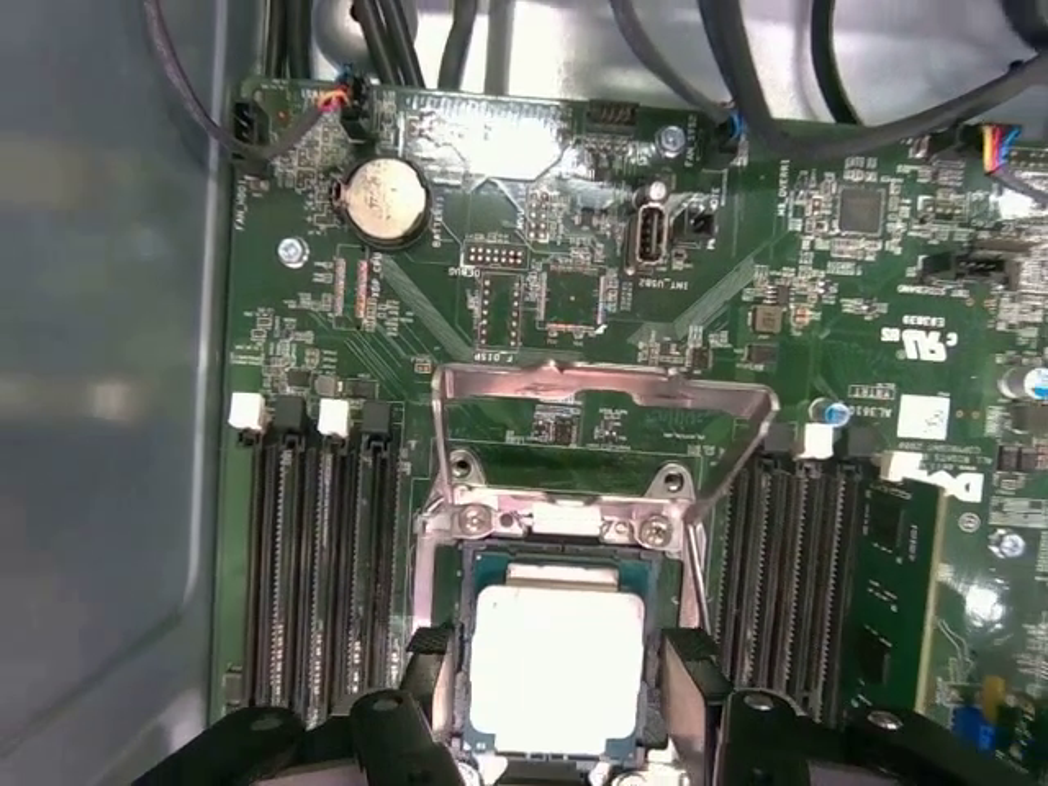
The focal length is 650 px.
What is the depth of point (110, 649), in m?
0.13
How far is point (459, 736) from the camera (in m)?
0.17
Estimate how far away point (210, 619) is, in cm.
17.1
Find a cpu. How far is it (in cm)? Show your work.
Location: (554, 655)
Opposite edges: (551, 755), (561, 565)
Size in pixels = sqrt((561 - 551)^2 + (755 - 565)^2) = 190 px
Physical size ≈ 5.1 cm
Distance from the camera = focal length * physical size / size in pixels = 650 * 5.1 / 190 = 17.4 cm
